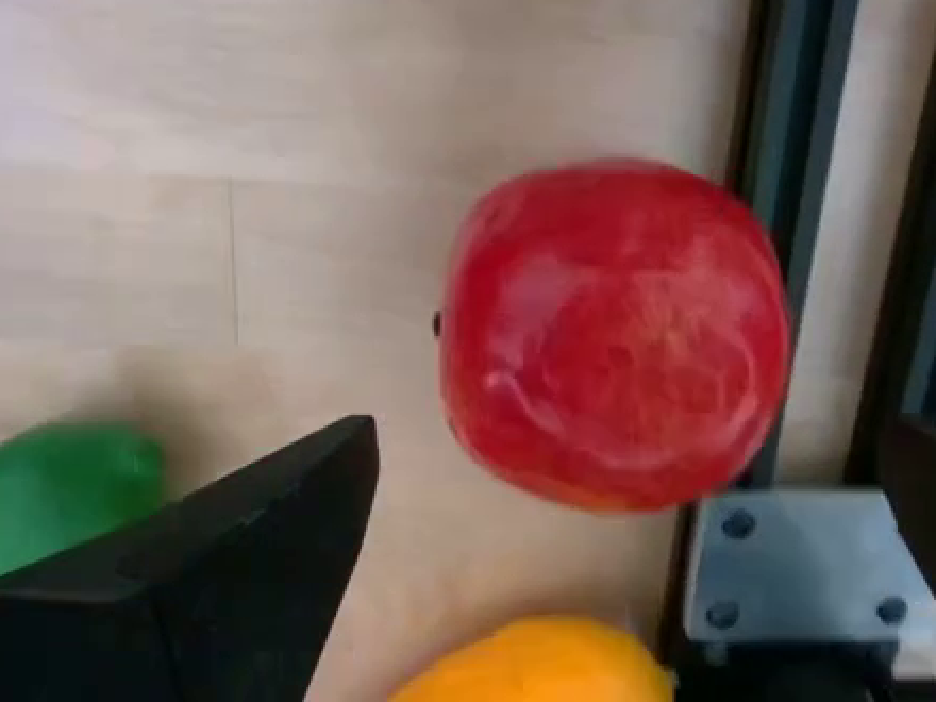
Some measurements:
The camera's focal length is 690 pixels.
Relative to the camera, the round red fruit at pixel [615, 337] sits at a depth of 4.8 inches.
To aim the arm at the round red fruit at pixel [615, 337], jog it 0.0 inches left and 0.4 inches up.
